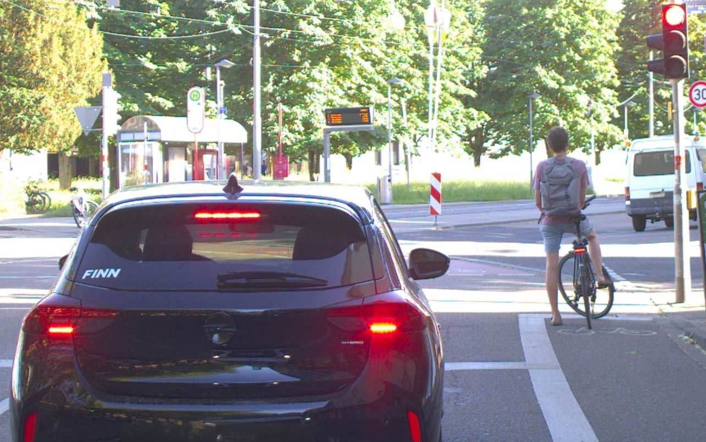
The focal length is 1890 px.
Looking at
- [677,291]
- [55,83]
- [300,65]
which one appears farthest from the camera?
[300,65]

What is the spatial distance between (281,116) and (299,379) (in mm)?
69277

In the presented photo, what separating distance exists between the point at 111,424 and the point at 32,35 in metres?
60.2

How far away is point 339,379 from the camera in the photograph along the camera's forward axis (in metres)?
6.98

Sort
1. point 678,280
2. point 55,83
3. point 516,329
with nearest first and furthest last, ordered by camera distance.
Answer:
point 516,329
point 678,280
point 55,83

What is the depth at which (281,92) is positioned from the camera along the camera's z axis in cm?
7613

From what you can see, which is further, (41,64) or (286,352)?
(41,64)

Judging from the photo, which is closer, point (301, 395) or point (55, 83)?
point (301, 395)

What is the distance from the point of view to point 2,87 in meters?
62.1

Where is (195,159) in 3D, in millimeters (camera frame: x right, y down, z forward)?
(-5235, -2025, 62926)

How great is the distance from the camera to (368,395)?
693 cm

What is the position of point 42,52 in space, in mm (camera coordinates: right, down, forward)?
(-10323, -5561, 62768)

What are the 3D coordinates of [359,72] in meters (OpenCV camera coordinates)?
(0.27, -6.20, 79.23)

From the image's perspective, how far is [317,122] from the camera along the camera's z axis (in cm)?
7638

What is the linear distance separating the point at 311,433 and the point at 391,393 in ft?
1.11

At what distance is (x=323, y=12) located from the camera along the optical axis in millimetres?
74471

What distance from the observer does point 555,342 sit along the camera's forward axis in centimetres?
1631

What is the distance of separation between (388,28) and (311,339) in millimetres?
68324

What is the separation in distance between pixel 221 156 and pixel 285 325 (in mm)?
56743

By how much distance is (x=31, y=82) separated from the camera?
63.3 meters

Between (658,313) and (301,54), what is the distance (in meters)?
57.7

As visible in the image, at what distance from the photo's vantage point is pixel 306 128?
252ft

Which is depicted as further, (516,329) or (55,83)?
(55,83)
